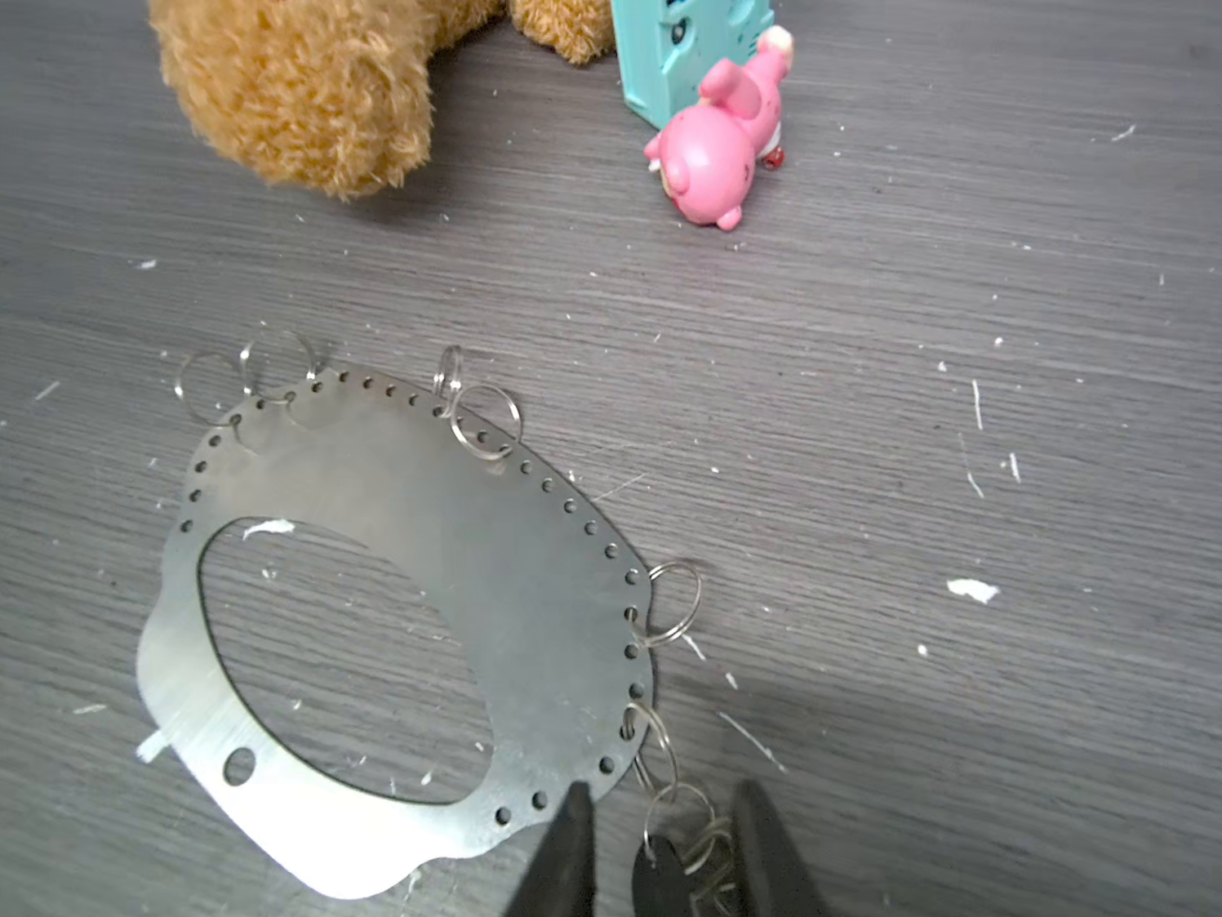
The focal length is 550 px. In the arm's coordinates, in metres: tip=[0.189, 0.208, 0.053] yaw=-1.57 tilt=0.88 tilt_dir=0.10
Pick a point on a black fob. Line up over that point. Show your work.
Black fob: at (664, 899)
Where the gripper would land: (684, 788)
Error right in the image ≈ -0.004 m
Error up in the image ≈ -0.020 m
Image right, in the arm's axes = (cos(yaw), sin(yaw)) = (cos(-1.57), sin(-1.57)) = (0.001, -1.000)
Image up, in the arm's axes = (-sin(yaw), cos(yaw)) = (1.000, 0.001)
Move = error right × image right + error up × image up = -0.004 × (0.001, -1.000) + (-0.020) × (1.000, 0.001) = (-0.020, 0.004) m
Target = tip + move = (0.189, 0.208) + (-0.020, 0.004) = (0.169, 0.212) m
Distance to move = √((-0.020)² + 0.004²) = 0.02040 m
Lined up before the move (within 0.02 m)? 0.02040 ≥ 0.02, so no
